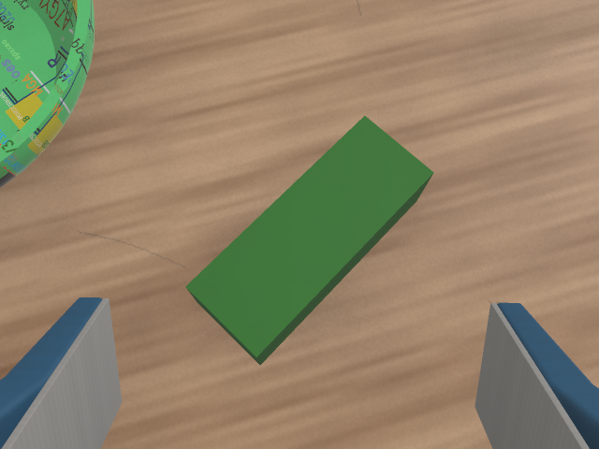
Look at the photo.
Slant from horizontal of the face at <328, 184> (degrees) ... 0
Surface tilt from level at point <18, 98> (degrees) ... 0
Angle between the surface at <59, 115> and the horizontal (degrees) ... 80
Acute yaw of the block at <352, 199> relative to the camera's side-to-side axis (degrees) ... 46
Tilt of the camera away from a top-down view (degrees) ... 19
